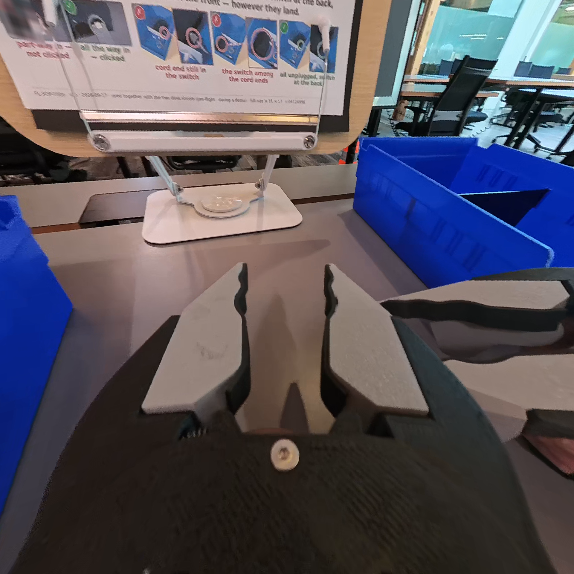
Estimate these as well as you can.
[request] What's the depth to the spot at pixel (157, 59)?
1: 399mm
2: 100mm
3: 200mm
4: 50mm
[reply] 3: 200mm
[request] Range to the spot at pixel (174, 18)?
1: 190mm
2: 89mm
3: 407mm
[reply] 1: 190mm
[request] How far is the spot at pixel (420, 287) from the spot at pixel (232, 110)?
1: 269mm
2: 511mm
3: 142mm
[reply] 1: 269mm
[request] Depth estimate for the spot at pixel (361, 265), please.
1: 661mm
2: 137mm
3: 301mm
[reply] 3: 301mm
[request] Let me know the depth of the spot at pixel (420, 287).
1: 276mm
2: 445mm
[reply] 1: 276mm
[request] Would you say the spot at pixel (501, 88) sits under 1000mm away from the camera?
1: Yes
2: No
[reply] 2: No
[request] For the log: distance between the spot at pixel (501, 88) and the spot at pixel (174, 18)?
1: 2021mm
2: 451mm
3: 954mm
4: 4278mm
[reply] 4: 4278mm
